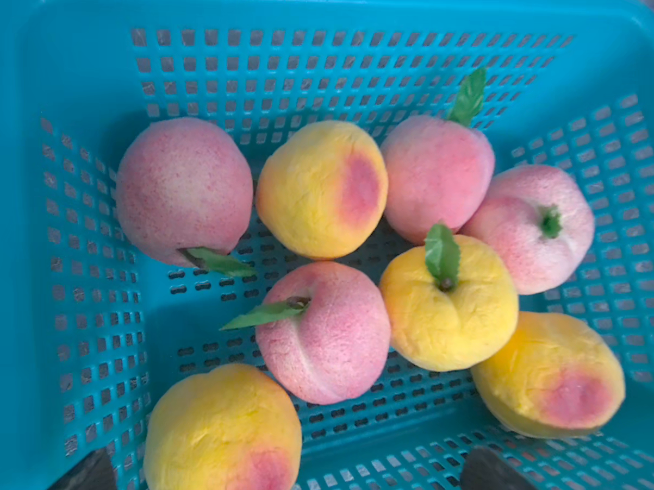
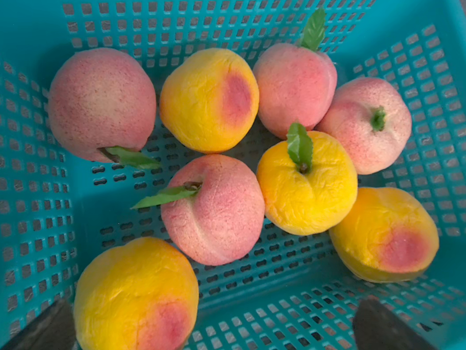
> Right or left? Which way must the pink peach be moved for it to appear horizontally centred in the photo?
right
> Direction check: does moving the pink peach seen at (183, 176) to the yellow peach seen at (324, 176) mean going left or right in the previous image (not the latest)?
right
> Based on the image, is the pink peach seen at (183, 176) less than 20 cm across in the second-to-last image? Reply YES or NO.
YES
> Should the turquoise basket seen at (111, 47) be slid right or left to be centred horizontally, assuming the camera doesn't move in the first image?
right
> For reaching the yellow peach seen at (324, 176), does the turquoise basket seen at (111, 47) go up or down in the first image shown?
down
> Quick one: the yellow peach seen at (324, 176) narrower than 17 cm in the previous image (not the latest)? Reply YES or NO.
YES
